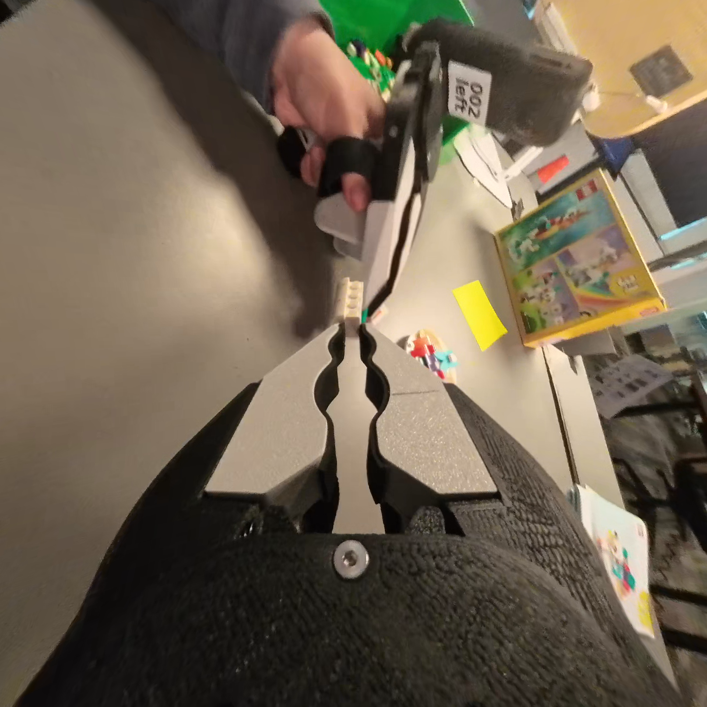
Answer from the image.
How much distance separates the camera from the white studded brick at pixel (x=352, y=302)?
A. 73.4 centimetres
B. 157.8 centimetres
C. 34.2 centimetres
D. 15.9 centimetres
D. 15.9 centimetres
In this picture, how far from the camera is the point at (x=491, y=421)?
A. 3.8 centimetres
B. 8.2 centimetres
B. 8.2 centimetres
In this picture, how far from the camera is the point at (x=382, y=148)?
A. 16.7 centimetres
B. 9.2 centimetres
A. 16.7 centimetres
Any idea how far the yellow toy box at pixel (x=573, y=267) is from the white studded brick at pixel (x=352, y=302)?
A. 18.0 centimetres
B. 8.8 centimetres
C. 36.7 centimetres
C. 36.7 centimetres
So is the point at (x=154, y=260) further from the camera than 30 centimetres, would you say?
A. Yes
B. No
B. No
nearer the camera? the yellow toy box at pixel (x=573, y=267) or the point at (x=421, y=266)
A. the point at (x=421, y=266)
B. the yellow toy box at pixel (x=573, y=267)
A. the point at (x=421, y=266)
